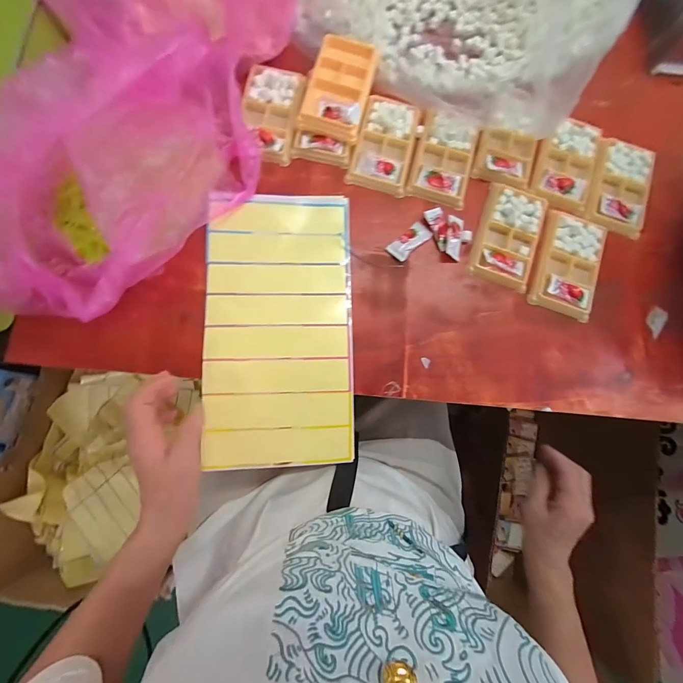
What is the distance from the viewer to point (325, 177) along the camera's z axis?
446 mm

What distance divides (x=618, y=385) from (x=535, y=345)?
0.113 m

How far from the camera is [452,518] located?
465 mm

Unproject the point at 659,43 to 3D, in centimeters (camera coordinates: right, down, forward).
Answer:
(47.8, -44.8, 49.6)

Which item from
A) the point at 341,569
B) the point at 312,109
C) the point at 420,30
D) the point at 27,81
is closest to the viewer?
the point at 341,569

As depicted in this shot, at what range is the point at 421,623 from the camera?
22.1cm

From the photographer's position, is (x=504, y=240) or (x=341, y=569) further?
(x=504, y=240)

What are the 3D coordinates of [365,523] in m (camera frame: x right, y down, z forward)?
(0.023, 0.175, 0.317)

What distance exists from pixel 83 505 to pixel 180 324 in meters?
0.717

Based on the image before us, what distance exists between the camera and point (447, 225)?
0.432m

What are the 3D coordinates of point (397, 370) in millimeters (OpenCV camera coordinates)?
(68, 35, 403)

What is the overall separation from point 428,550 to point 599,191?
502 millimetres

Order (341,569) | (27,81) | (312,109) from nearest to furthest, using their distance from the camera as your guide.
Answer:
(341,569) < (27,81) < (312,109)

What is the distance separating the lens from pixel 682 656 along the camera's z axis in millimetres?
557

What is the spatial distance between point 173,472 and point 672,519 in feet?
2.751

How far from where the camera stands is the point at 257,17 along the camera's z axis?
1.404 ft

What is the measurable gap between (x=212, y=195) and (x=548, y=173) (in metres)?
0.445

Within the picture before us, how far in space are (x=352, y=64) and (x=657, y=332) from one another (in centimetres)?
53.0

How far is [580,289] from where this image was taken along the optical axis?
0.421m

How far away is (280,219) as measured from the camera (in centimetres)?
42.7

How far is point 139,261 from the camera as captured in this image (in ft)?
1.172

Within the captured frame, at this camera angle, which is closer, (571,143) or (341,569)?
(341,569)

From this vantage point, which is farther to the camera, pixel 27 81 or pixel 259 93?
pixel 259 93
